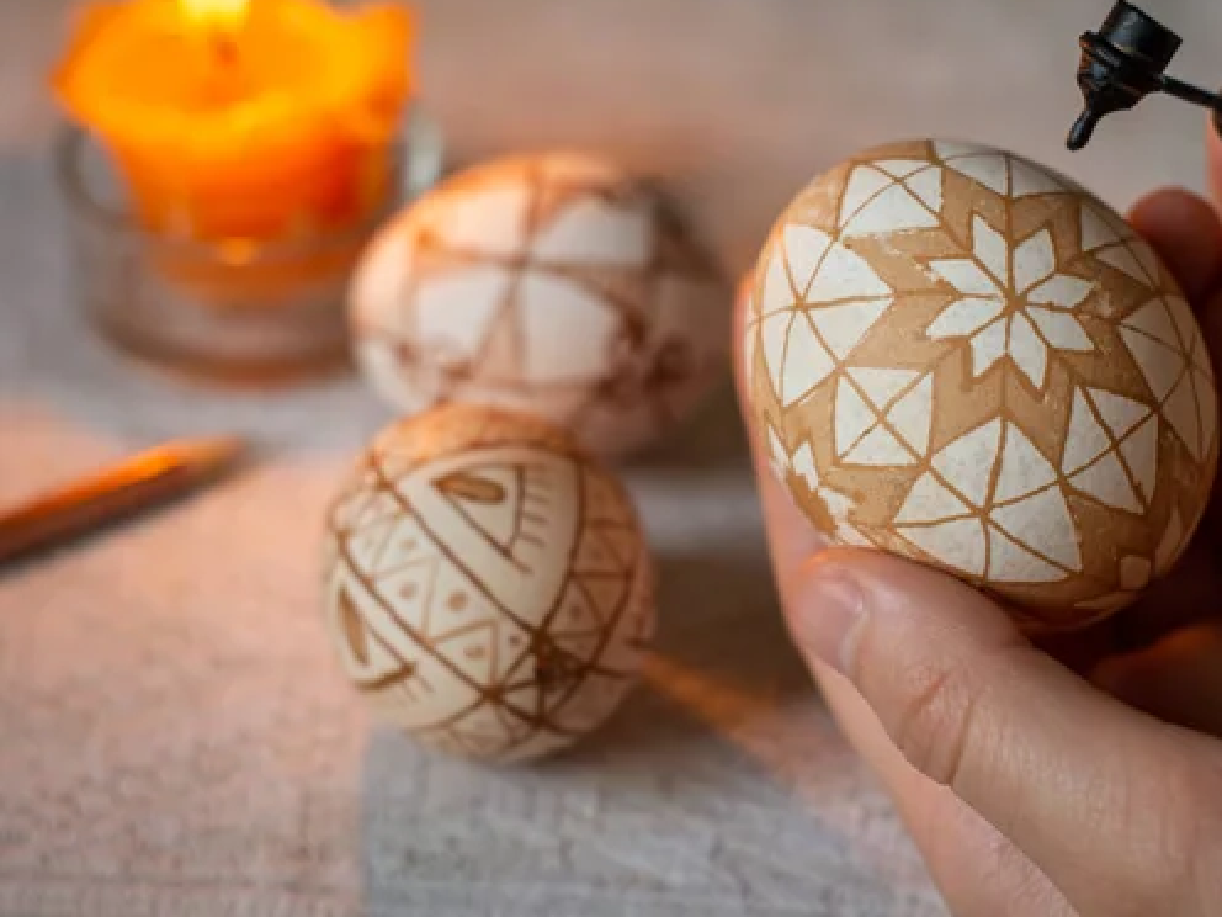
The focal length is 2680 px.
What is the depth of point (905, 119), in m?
0.473
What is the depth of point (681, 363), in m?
0.376
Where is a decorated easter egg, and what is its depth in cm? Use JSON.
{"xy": [984, 378], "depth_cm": 29.0}
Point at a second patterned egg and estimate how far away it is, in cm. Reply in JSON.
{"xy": [543, 301], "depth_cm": 36.6}
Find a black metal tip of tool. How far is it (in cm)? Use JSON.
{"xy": [1119, 67], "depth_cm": 29.0}
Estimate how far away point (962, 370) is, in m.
0.290
